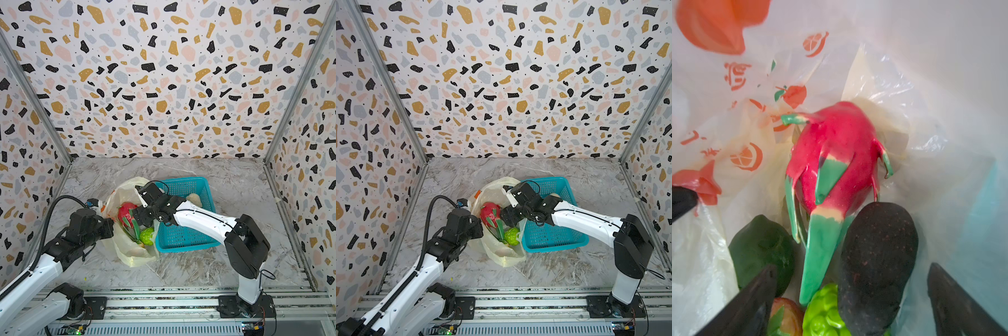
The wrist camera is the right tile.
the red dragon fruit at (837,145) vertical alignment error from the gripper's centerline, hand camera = 2.9 centimetres up.
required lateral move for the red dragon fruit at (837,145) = Left.
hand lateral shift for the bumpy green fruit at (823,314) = 2.3 centimetres left.
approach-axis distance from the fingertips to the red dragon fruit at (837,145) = 9.3 centimetres.
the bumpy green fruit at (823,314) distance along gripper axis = 2.6 centimetres.
